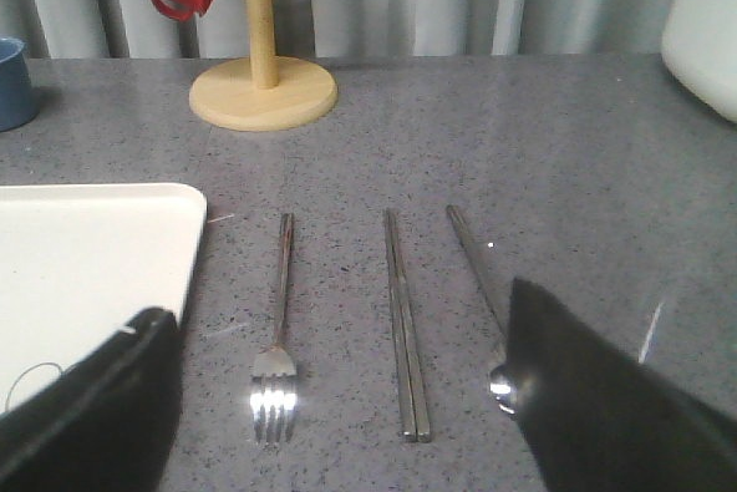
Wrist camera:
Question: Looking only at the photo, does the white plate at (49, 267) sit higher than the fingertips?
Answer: yes

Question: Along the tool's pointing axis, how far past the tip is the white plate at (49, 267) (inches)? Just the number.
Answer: 11

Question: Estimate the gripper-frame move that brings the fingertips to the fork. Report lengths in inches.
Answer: left 1, down 6, forward 7

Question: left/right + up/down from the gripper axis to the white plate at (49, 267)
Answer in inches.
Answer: left 8, down 5

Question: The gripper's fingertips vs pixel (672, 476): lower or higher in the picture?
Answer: higher

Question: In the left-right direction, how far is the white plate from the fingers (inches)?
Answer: left 8

